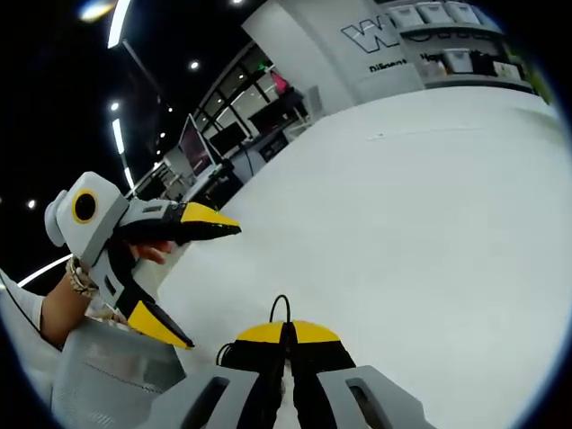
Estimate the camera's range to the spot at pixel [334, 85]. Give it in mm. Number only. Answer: 1711
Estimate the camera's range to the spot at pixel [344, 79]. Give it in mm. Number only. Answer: 1634
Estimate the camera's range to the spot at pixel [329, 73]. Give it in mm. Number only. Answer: 1645
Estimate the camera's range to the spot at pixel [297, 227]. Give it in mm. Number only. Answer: 291
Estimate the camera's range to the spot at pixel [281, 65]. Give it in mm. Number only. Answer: 1792
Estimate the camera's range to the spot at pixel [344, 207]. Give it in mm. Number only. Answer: 264
